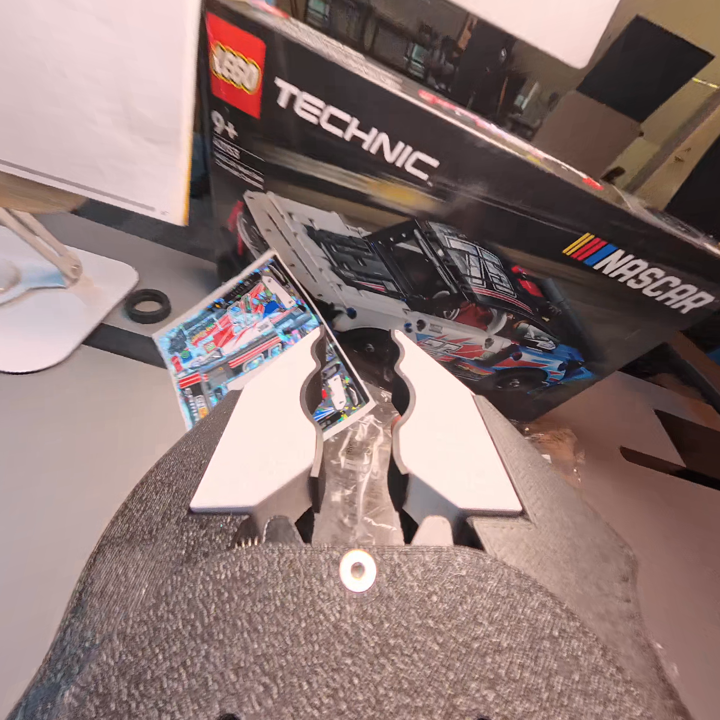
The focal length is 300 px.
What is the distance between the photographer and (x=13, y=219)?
241mm

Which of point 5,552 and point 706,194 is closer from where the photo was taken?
point 5,552

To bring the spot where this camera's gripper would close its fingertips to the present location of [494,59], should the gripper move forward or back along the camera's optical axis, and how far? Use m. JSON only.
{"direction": "forward", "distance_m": 0.103}

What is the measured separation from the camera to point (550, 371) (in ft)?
0.89

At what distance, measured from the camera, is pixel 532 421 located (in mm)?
321

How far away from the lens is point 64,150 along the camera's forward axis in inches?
6.69

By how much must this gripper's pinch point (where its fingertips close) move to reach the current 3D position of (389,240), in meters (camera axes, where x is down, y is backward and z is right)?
(-0.081, -0.088, 0.023)

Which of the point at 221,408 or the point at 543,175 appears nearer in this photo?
the point at 221,408

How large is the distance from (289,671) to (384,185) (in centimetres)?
24.2

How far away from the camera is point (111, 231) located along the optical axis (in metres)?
0.39

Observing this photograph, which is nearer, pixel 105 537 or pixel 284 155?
pixel 105 537

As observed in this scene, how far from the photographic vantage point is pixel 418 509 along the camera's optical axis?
7.2 cm

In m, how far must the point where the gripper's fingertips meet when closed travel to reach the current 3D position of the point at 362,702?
0.13

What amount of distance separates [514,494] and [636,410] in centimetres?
55.0

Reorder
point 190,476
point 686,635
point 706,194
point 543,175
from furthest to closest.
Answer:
point 706,194 → point 686,635 → point 543,175 → point 190,476

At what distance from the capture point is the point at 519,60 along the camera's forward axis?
2.26m

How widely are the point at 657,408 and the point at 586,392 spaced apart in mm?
143

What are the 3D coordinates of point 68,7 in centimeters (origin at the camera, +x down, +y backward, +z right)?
(-17.1, -14.7, -14.2)

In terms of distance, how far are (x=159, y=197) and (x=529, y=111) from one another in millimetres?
3493

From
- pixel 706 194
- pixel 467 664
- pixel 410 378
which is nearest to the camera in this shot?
pixel 467 664

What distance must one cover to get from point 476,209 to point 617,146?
1.57m

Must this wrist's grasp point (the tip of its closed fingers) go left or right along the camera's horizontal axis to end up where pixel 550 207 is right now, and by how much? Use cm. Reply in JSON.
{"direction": "right", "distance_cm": 12.1}

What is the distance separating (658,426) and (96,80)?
2.287 feet

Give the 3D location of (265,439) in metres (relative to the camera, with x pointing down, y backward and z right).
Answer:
(0.021, -0.078, -0.024)

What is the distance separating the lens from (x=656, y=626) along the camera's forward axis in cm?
27.1

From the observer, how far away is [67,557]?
0.679 ft

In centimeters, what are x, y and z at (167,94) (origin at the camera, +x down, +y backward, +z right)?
(-14.6, -16.6, -10.6)
